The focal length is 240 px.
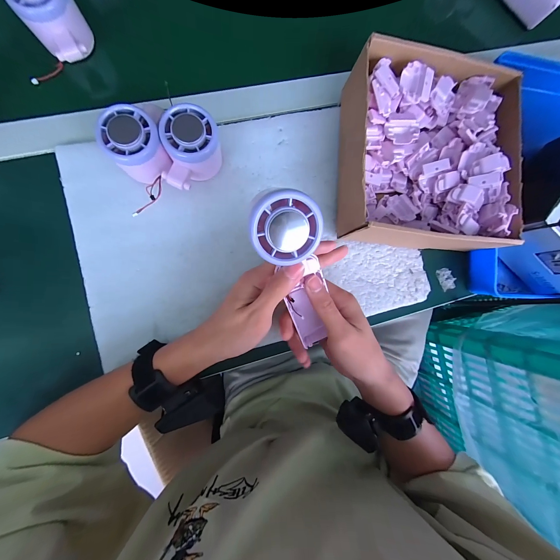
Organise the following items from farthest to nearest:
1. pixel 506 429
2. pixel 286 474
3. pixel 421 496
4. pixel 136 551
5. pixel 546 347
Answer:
1. pixel 506 429
2. pixel 546 347
3. pixel 421 496
4. pixel 286 474
5. pixel 136 551

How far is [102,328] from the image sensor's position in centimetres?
27.0

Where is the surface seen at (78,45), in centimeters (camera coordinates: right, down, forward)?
(-21.7, -25.3, 25.8)

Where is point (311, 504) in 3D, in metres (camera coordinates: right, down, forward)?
(0.027, 0.193, 0.205)

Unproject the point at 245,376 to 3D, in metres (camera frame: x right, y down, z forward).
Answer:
(-0.064, 0.180, 0.448)

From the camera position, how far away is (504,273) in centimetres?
33.7

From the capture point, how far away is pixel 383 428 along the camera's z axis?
283 millimetres

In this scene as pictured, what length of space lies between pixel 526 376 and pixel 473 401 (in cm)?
14.2

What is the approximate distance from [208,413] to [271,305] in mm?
141

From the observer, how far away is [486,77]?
278 millimetres

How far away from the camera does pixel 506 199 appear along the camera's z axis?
0.27 metres

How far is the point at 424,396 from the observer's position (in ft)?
2.19

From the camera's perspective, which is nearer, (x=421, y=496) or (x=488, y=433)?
(x=421, y=496)

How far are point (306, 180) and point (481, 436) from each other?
594 mm

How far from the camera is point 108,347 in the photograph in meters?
0.27

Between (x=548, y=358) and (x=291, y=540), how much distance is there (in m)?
0.43

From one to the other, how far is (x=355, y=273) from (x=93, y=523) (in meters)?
0.35

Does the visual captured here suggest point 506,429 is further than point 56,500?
Yes

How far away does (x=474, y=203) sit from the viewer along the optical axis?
0.28 meters

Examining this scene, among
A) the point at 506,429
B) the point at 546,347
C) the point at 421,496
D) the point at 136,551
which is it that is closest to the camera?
the point at 136,551

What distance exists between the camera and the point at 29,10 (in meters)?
0.24

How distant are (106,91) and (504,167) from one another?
1.641 feet

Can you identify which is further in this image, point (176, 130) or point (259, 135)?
point (259, 135)
